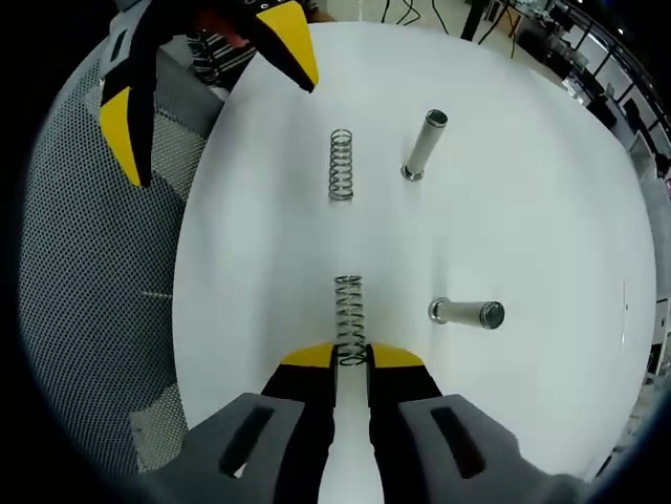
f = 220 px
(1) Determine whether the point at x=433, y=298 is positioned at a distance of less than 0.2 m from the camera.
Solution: Yes.
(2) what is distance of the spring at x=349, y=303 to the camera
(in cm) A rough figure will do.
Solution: Approximately 13 cm.
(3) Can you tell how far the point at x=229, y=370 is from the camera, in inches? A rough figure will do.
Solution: 5 in or so.
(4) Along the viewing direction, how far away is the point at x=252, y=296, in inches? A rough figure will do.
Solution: About 5 in.
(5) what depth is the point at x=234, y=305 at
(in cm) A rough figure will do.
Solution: 13 cm or so.
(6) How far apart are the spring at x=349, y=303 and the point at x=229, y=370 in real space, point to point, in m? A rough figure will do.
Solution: ~0.09 m
